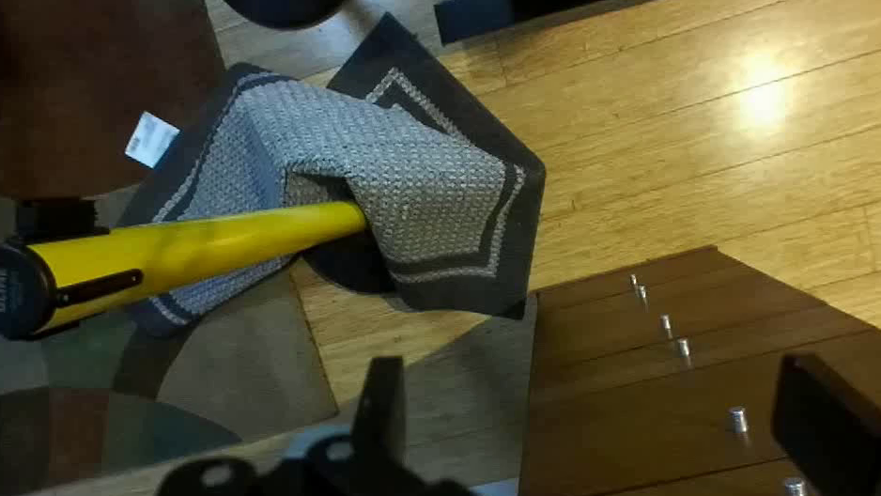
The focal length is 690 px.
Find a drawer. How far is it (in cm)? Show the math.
Pixel: (728, 297)
Edge pixels: (535, 343), (785, 284)
Size in pixels = √((785 - 535)² + (343 - 284)²) = 257 px
Actual size ≈ 33.7 cm
Distance from the camera = focal length · actual size / size in pixels = 690 · 33.7 / 257 = 90.5 cm
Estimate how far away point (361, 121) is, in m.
1.246
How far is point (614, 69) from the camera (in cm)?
130.5
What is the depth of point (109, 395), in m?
1.585
